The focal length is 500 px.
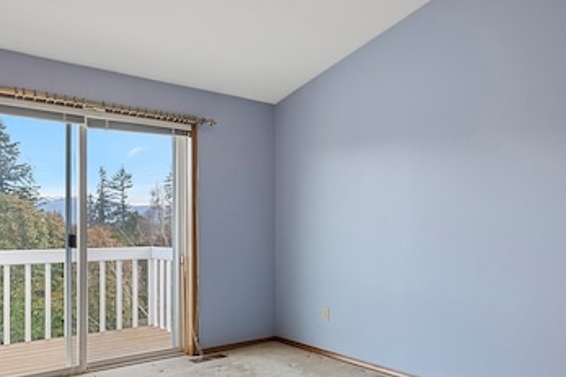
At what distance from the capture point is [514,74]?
10.3 feet

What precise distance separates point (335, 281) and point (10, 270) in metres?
2.64

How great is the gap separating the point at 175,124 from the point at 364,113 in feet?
5.04

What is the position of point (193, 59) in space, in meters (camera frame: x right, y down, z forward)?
(-0.68, -0.96, 3.85)

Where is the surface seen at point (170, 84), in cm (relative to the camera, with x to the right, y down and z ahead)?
(-92, -84, 415)

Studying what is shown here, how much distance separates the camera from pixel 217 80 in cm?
423

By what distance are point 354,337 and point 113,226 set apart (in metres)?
2.14

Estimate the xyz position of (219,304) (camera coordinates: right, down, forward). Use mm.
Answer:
(-561, 1026, 4293)

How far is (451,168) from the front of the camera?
3.40m

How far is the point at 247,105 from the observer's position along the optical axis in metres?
4.63

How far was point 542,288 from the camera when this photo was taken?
114 inches

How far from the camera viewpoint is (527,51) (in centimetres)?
307

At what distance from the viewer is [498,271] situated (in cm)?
309

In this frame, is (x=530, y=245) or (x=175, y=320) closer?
(x=530, y=245)

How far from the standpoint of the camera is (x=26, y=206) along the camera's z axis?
3578 millimetres

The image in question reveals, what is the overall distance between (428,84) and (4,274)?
3579 mm

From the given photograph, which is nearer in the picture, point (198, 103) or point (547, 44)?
point (547, 44)

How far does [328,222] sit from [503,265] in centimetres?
151

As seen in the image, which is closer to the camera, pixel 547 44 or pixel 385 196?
pixel 547 44

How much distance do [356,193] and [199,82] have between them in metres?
1.58

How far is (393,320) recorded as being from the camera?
366 cm

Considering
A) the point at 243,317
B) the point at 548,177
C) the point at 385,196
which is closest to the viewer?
the point at 548,177

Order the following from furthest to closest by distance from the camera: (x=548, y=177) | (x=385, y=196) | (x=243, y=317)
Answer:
(x=243, y=317)
(x=385, y=196)
(x=548, y=177)
